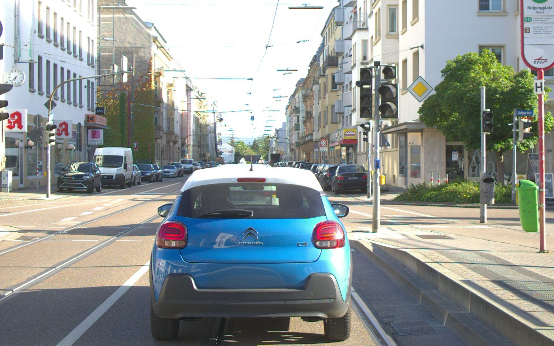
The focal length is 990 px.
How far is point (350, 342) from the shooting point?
8078 mm

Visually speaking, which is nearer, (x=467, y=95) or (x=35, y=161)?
(x=467, y=95)

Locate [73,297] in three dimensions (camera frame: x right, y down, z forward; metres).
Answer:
(-2.25, 1.42, 11.01)

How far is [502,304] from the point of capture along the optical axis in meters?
8.37

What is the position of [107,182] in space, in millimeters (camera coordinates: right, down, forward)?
(-8738, 694, 51418)

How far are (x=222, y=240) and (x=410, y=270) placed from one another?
5.33 m

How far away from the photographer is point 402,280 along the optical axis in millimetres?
12416

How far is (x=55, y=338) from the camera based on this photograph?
844 cm

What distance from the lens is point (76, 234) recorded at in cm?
2041

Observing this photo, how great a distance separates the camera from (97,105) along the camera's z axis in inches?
2771

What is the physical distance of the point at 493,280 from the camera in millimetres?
10058

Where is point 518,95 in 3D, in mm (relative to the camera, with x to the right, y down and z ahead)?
(8910, -2706, 36188)

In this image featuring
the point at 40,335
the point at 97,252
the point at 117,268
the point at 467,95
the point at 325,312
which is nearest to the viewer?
the point at 325,312

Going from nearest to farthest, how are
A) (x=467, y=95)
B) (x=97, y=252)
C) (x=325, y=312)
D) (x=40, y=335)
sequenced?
(x=325, y=312)
(x=40, y=335)
(x=97, y=252)
(x=467, y=95)

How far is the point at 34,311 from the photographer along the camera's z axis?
32.8 feet

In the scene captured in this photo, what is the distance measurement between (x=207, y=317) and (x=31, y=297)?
12.9 feet

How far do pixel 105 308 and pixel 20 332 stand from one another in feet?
4.61

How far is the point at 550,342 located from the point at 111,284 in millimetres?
6477

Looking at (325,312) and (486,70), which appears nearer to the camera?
(325,312)

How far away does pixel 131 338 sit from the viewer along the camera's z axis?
8.55 m

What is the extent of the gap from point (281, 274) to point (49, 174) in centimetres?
4165

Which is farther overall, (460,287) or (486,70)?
(486,70)

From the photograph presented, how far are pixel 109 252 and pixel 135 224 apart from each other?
6861 mm
